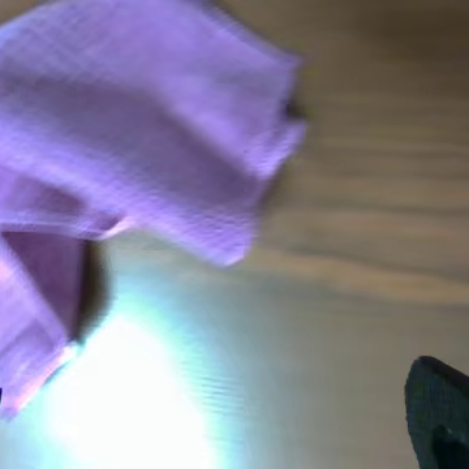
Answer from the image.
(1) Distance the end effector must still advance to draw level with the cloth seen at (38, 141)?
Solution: 11.8 cm.
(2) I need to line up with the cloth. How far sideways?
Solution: Left by 7.3 cm.
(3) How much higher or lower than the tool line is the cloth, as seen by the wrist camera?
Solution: Up by 3.0 cm.
